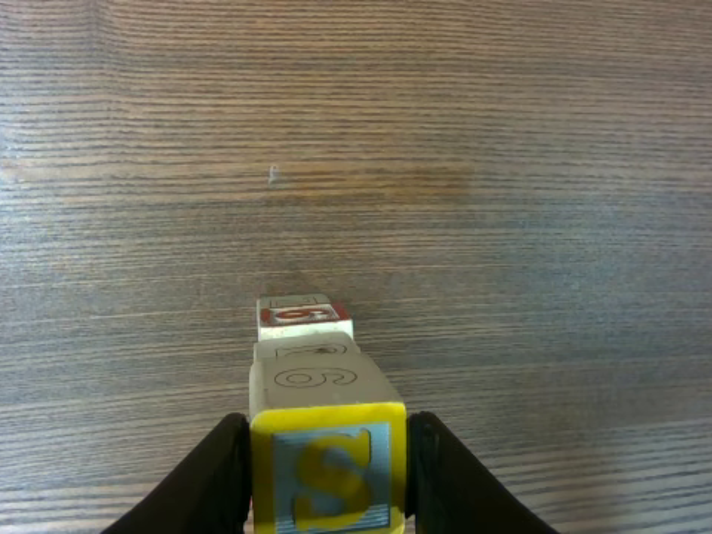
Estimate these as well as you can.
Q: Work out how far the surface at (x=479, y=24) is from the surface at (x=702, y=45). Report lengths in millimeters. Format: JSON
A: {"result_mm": 111}
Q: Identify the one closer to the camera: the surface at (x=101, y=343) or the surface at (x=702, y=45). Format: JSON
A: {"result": "surface at (x=101, y=343)"}
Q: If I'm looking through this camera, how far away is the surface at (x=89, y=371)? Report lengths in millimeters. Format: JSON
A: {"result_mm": 193}
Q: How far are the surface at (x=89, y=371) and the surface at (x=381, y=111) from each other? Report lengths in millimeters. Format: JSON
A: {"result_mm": 163}
